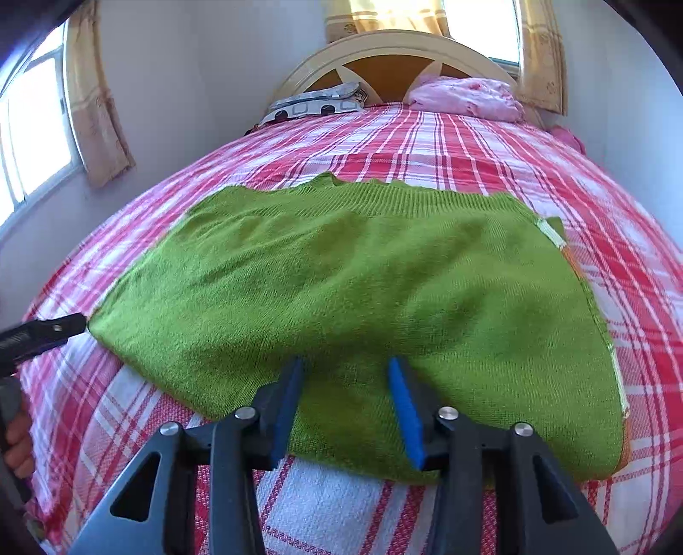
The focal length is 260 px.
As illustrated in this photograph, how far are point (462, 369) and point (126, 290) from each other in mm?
277

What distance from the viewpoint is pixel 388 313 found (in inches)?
4.81

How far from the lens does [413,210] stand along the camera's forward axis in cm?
21.4

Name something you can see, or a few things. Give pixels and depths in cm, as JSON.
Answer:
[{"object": "green sweater", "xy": [342, 290], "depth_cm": 13.2}, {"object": "pink pillow", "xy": [465, 96], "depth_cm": 82.1}]

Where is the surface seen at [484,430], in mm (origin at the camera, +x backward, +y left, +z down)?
(-67, -43, 43)

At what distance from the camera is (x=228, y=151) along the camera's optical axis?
2.463ft

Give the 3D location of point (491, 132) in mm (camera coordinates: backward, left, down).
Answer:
(-561, -412, -461)

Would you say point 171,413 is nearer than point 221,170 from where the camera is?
Yes

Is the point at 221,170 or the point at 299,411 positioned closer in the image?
the point at 299,411

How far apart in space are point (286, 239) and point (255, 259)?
0.087 ft

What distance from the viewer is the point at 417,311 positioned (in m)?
0.12

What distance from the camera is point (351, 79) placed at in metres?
1.18

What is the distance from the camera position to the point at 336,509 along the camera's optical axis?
2.98 inches

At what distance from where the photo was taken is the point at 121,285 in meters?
0.20

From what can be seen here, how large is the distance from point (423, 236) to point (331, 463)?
140mm

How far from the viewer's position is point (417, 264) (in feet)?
0.47

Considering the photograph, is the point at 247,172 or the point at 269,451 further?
the point at 247,172

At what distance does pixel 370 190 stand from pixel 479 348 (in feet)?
0.65
